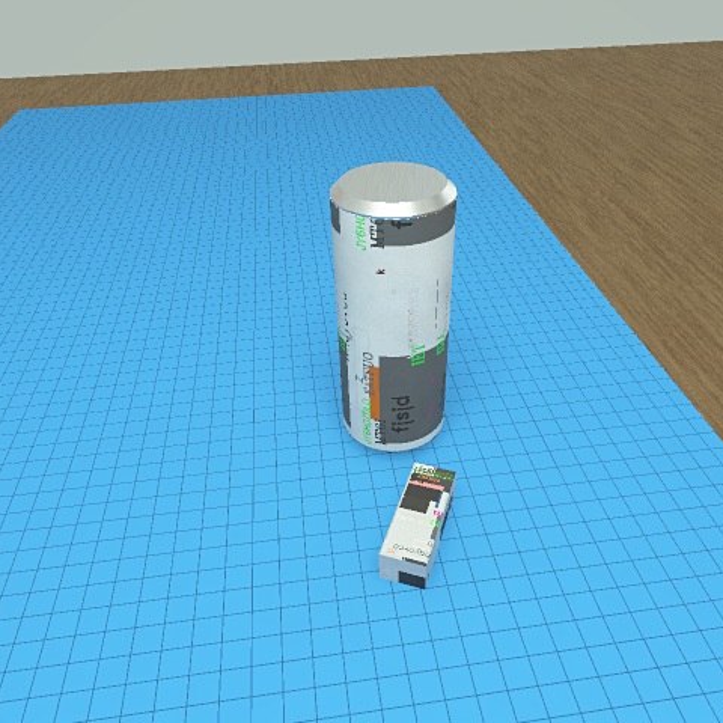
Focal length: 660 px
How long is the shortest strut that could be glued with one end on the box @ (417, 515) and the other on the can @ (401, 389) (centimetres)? Roughly 2.0cm.
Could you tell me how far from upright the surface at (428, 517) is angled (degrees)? Roughly 90 degrees.
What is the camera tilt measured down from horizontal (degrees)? Roughly 37 degrees.
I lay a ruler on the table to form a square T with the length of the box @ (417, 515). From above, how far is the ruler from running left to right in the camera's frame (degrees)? Roughly 21 degrees.
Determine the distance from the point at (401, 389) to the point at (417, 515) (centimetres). Roughly 5.9cm.
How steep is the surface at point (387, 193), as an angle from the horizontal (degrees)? Roughly 0 degrees.
